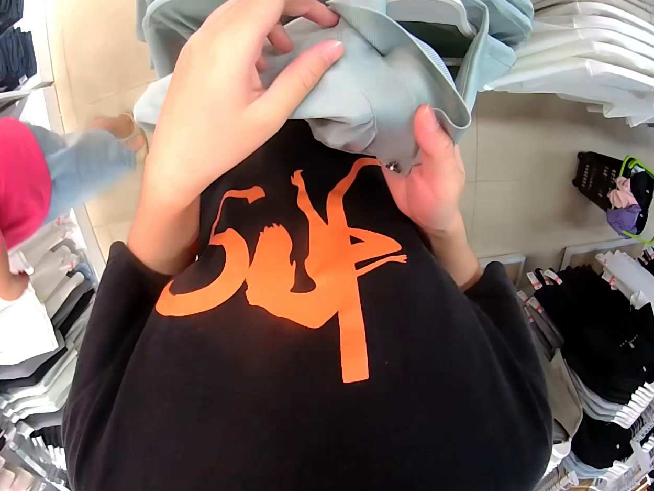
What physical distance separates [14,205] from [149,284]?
472 millimetres

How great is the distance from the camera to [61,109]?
107.3 centimetres

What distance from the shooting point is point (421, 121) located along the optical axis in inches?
5.95

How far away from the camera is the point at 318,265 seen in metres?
0.25

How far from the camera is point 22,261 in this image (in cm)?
74.8

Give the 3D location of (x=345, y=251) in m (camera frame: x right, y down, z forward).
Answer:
(0.014, 0.005, 0.248)

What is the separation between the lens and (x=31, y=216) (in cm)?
44.8

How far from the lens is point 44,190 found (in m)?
0.47

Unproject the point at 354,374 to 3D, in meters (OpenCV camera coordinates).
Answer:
(0.019, 0.077, 0.185)

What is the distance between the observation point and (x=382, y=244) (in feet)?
0.78

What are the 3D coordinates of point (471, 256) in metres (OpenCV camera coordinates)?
(0.149, 0.009, 0.309)

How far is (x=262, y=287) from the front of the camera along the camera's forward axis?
0.700 ft

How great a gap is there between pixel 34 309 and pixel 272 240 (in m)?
1.12

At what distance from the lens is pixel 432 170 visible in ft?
0.56
